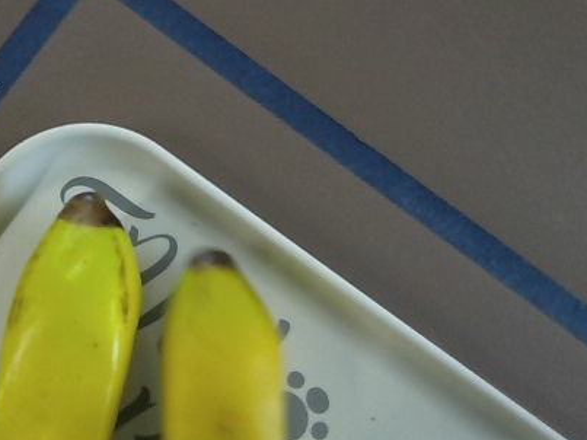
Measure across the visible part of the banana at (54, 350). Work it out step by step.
Physical size ~ 3.1 cm
Endpoints: (3, 340), (127, 366)
Size in the image = sqrt((127 - 3)**2 + (366 - 340)**2) = 127 px
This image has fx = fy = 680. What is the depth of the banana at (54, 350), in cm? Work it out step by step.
Depth = focal length * physical size / size in the image = 680 * 3.1 / 127 = 16.6 cm
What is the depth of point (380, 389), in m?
0.195
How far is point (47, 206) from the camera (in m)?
0.197
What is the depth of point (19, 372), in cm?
16.0
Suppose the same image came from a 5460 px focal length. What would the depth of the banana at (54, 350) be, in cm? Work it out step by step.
Depth = focal length * physical size / size in the image = 5460 * 3.1 / 127 = 133.3 cm
